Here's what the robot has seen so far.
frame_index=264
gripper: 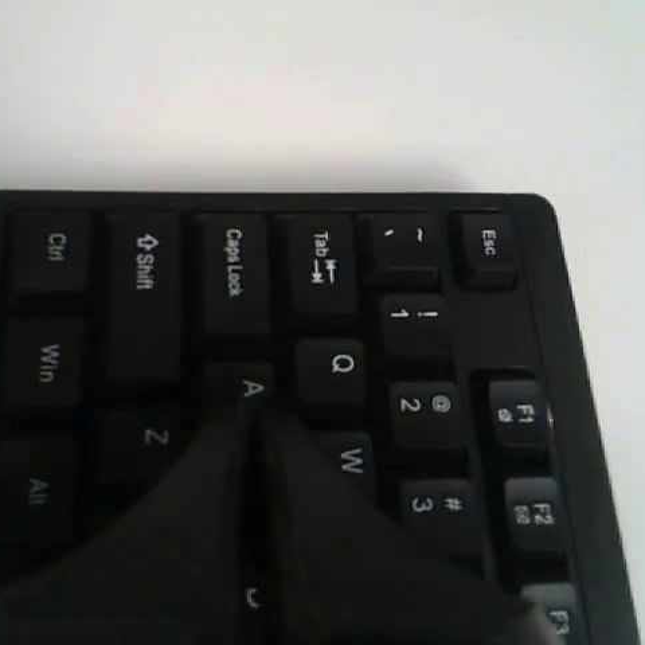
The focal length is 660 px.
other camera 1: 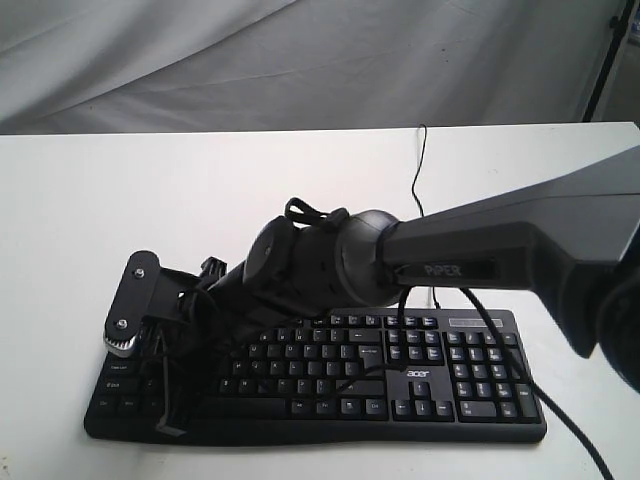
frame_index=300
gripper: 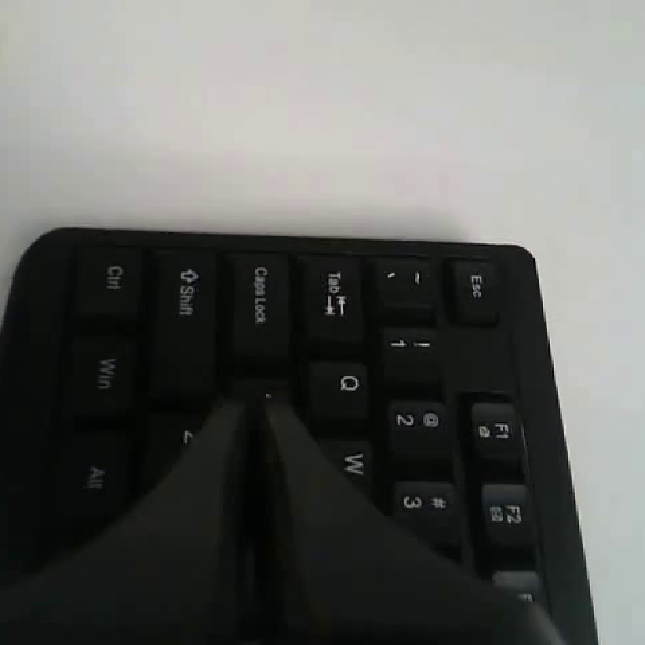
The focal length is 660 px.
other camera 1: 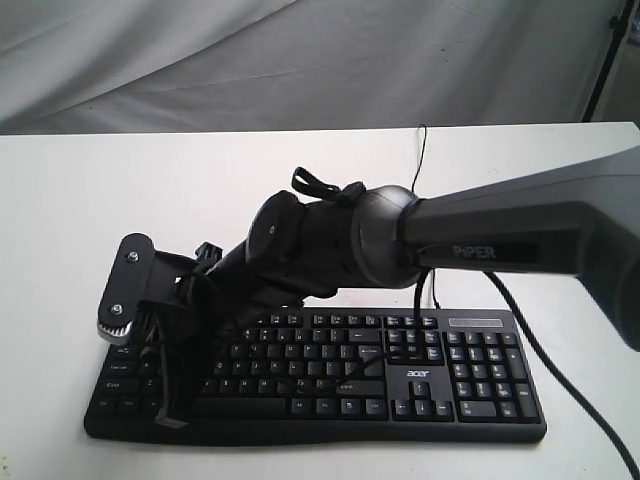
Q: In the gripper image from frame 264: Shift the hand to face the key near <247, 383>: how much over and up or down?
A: 0.000 metres left; 0.011 metres up.
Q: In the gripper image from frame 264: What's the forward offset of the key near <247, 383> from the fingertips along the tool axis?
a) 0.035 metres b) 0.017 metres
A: b) 0.017 metres
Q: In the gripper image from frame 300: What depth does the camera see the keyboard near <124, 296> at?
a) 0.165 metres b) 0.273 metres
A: a) 0.165 metres
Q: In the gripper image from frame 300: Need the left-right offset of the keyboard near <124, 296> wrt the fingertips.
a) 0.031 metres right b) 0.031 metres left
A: b) 0.031 metres left
